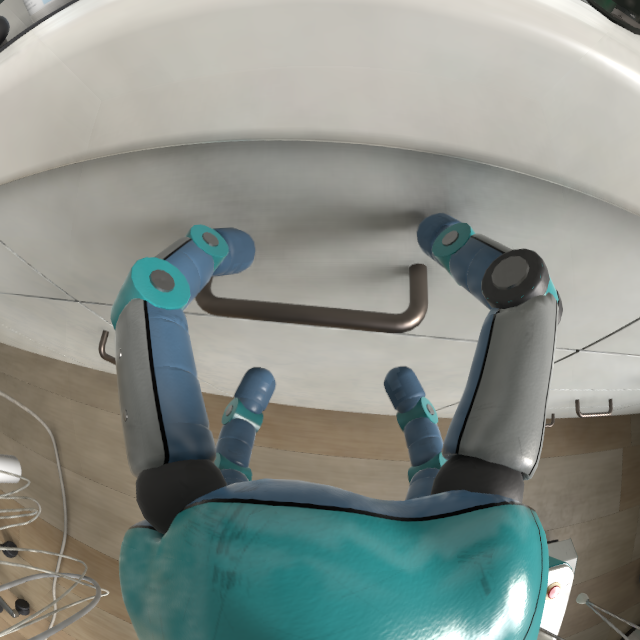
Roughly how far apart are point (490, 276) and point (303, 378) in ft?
1.180

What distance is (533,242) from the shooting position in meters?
0.108

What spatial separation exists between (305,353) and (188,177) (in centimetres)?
21.2

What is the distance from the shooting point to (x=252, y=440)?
126mm

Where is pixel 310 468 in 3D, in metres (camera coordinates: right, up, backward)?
(-0.024, -0.374, -0.757)

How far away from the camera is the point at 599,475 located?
68.3cm

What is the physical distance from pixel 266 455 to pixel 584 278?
0.793 meters

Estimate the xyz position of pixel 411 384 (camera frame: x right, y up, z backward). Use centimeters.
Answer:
(3.9, -2.8, -13.4)

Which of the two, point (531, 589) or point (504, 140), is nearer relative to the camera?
point (531, 589)

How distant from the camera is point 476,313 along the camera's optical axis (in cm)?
17.5

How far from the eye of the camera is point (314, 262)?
14.7 cm

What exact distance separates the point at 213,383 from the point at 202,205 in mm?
508

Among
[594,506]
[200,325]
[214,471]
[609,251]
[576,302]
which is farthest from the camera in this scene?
[594,506]

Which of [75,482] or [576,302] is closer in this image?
[576,302]

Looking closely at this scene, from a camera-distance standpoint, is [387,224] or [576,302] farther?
[576,302]

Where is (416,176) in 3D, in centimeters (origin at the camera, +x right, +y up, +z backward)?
(3.0, 4.5, -9.1)

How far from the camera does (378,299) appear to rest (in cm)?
17.4

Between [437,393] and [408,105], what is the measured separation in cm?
42.4

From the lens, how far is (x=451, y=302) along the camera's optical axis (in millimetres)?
166

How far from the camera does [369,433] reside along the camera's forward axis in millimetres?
787

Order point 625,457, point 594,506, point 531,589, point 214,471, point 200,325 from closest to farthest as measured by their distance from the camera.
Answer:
point 531,589
point 214,471
point 200,325
point 594,506
point 625,457

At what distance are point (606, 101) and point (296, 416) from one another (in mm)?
836

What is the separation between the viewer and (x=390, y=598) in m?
0.023
